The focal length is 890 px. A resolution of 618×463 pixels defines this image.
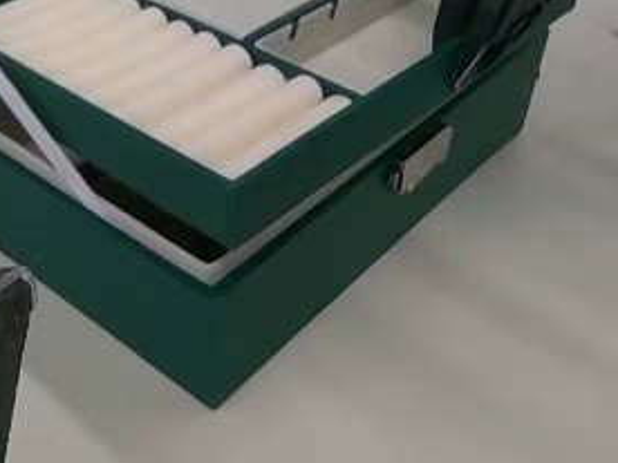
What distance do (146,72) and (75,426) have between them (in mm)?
120

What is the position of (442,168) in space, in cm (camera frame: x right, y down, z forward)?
(5.3, -2.6, 35.9)

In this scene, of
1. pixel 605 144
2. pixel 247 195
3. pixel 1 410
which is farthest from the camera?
pixel 605 144

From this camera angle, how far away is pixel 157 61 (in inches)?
11.97

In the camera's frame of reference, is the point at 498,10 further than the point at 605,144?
No

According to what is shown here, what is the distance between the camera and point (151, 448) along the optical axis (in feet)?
0.922

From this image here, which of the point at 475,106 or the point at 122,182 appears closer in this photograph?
the point at 122,182

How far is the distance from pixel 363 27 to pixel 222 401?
0.165 meters

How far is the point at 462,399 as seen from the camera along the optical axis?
30.6cm

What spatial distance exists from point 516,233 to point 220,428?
15.3 cm

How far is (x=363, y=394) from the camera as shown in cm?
30.3

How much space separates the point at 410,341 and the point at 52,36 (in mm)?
171

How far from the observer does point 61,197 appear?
28.6 centimetres

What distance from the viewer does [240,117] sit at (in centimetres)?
28.2

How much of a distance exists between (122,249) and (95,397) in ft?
0.179

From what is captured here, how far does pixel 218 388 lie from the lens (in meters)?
0.288

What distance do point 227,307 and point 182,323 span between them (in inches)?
0.73

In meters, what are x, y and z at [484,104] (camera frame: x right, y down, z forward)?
(0.071, -0.052, 0.363)

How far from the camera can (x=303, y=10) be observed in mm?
335

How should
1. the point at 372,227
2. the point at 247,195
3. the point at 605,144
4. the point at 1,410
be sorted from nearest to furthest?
the point at 1,410 < the point at 247,195 < the point at 372,227 < the point at 605,144

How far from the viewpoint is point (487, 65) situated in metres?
0.341

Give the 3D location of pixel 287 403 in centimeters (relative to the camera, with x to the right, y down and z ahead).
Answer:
(-0.8, 5.8, 29.8)

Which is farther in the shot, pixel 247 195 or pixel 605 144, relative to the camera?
pixel 605 144
